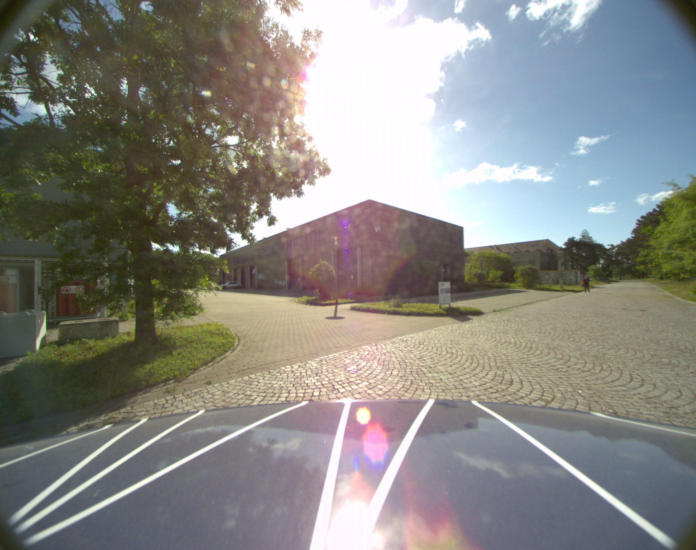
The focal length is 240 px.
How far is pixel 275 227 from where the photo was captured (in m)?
5.44

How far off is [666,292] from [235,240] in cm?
3782

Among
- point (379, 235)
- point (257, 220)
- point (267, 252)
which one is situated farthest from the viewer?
point (267, 252)

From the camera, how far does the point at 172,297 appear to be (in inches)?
210

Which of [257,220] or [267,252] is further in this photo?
[267,252]

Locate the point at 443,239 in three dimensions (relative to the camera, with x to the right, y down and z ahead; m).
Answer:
(14.42, -5.81, 37.33)

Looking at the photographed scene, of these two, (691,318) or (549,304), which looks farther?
(549,304)

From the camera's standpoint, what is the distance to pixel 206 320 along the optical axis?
383 inches

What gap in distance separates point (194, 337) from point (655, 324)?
1499 centimetres

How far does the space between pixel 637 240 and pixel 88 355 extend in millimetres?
83925

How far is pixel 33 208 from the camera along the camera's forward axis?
5.41 m

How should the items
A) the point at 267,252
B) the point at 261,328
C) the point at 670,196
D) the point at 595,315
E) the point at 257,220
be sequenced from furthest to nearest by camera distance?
the point at 267,252, the point at 670,196, the point at 595,315, the point at 261,328, the point at 257,220

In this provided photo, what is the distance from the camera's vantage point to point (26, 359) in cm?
493

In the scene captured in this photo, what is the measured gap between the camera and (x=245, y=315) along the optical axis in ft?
36.5

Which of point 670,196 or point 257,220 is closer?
point 257,220

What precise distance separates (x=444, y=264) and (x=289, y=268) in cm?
2516

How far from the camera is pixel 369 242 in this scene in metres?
29.3

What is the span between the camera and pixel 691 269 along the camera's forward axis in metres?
15.6

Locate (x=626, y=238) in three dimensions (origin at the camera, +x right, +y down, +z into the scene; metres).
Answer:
(57.00, -7.95, 50.24)

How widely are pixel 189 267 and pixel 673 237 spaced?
29721mm

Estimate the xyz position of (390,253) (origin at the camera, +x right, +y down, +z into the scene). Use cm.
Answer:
(494, -289, 2920)

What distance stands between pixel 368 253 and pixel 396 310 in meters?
16.8

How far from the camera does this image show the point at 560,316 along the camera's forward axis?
1028cm
